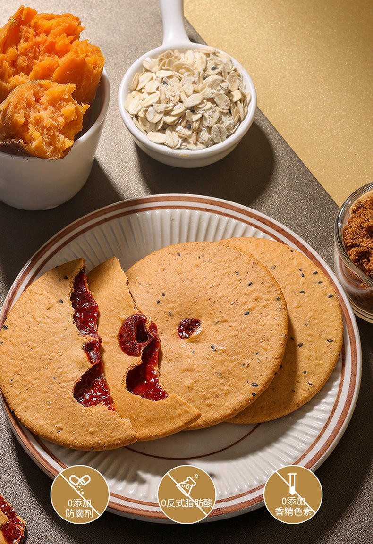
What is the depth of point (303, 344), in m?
0.531
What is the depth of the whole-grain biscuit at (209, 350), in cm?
52.3
